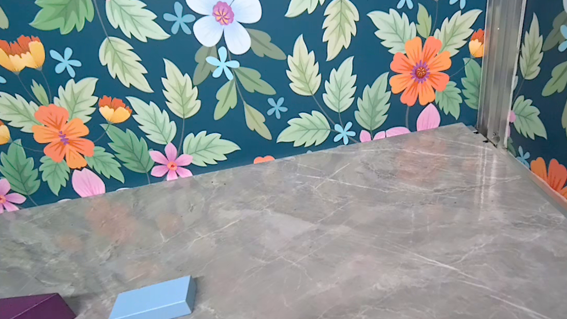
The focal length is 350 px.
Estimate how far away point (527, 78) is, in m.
0.425
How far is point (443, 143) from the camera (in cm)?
47.5
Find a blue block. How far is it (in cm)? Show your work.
Location: (163, 301)
Edges: (110, 315), (194, 293)
Span in pixels = √((194 - 110)² + (315 - 293)²) = 87 px
Actual span ≈ 6.8 cm
Distance from the camera = focal length · actual span / span in pixels = 350 · 6.8 / 87 = 27.4 cm
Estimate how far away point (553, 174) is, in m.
0.407
